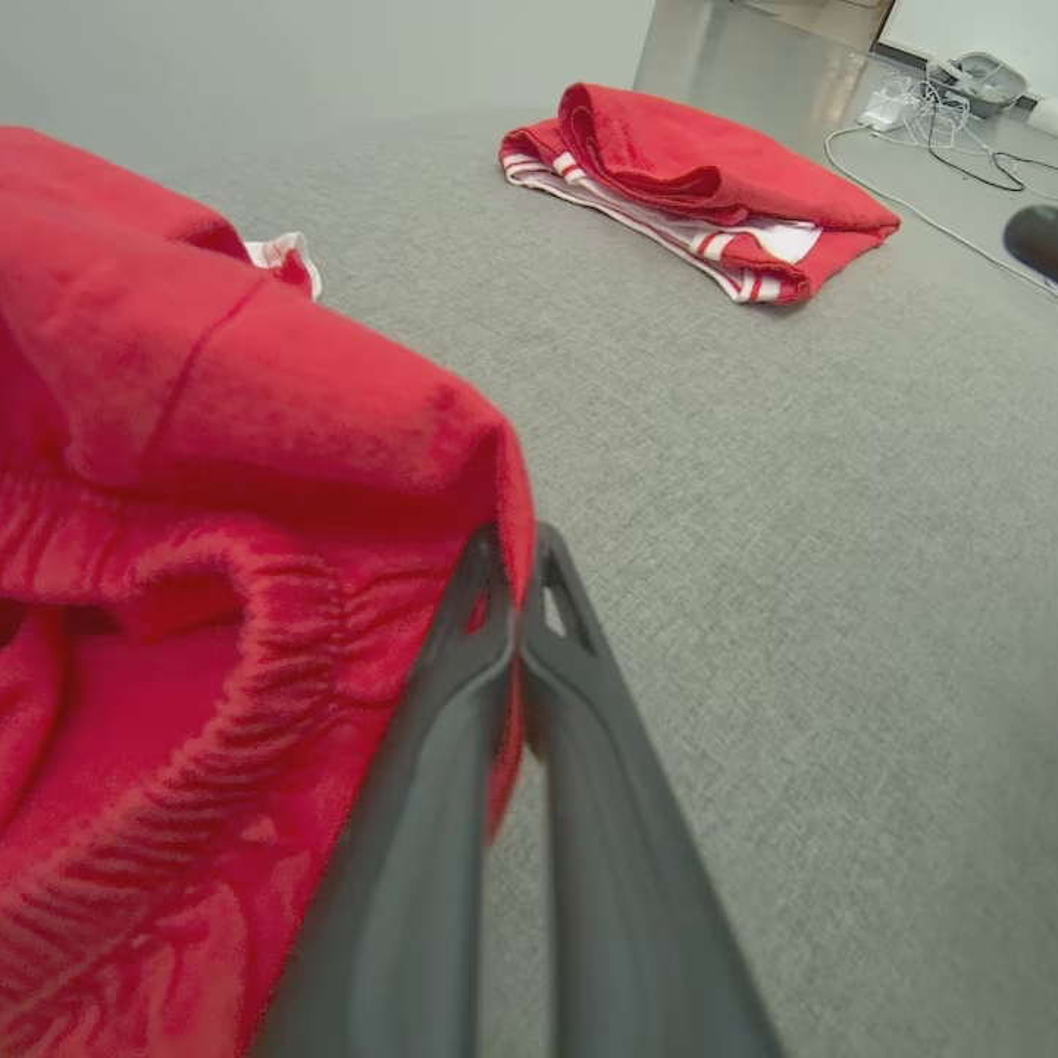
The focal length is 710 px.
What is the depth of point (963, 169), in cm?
212.0
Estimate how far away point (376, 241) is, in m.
0.293
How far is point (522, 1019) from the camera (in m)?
0.118
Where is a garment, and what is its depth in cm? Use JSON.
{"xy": [763, 218], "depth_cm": 36.1}
